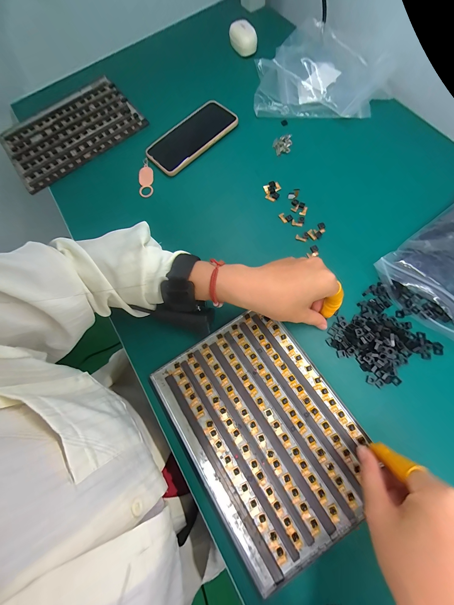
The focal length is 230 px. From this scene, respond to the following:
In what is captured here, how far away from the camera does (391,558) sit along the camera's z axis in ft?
0.526

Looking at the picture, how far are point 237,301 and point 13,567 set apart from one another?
223 millimetres

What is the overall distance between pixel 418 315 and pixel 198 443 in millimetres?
312

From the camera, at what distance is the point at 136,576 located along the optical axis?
0.157 meters

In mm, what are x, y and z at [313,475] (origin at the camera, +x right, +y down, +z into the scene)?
(95, 190, 256)

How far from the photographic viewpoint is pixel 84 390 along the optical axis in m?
0.257

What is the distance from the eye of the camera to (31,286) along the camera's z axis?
0.661ft

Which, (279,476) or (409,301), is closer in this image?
(279,476)

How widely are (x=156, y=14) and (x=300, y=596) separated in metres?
0.940

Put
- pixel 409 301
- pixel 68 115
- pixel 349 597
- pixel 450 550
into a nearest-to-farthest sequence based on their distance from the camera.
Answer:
pixel 450 550 → pixel 349 597 → pixel 409 301 → pixel 68 115

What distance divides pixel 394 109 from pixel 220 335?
48.7 cm

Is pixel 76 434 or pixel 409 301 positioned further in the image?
pixel 409 301

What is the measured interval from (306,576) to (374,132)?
62.6 centimetres

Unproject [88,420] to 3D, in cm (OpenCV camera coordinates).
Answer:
(-12.2, 10.4, 20.5)

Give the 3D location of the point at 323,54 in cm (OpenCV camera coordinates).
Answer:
(17.9, -45.8, 42.9)

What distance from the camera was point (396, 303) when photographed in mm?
298

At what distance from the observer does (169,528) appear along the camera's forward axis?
0.199 meters

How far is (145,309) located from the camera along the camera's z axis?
0.988 feet

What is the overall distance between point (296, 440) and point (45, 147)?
0.640 metres

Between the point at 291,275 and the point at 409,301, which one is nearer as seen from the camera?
the point at 291,275

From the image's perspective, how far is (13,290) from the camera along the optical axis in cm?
19.2

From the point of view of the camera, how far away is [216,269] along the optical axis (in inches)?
9.61

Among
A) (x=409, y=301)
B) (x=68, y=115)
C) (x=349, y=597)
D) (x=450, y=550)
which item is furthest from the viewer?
(x=68, y=115)
